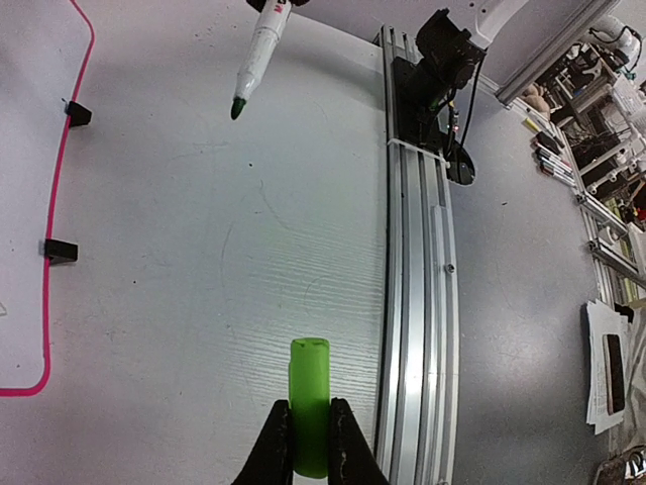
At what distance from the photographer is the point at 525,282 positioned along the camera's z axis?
16.99 inches

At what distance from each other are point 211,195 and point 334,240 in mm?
134

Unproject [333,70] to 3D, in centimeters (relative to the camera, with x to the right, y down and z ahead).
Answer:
(2.9, -25.1, 48.0)

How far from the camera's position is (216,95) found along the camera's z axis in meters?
0.382

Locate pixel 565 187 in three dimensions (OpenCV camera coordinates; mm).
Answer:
(555, -108, 616)

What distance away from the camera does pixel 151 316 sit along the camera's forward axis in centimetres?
26.3

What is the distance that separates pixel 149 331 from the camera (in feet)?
0.844

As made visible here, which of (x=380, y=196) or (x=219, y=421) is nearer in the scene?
(x=219, y=421)

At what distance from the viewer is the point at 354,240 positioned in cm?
36.6

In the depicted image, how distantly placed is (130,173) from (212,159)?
8.7cm

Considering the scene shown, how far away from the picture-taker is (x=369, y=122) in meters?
0.457

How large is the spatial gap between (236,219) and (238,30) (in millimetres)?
321

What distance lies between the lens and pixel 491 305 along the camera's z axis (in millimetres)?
388

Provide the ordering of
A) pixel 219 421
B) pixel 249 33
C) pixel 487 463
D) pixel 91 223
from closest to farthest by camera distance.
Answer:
pixel 219 421
pixel 91 223
pixel 487 463
pixel 249 33

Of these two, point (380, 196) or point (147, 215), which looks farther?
point (380, 196)

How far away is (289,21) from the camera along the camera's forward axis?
0.501m

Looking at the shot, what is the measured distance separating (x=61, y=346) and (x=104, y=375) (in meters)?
0.046

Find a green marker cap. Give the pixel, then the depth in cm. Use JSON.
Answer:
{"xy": [310, 374], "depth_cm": 8.5}
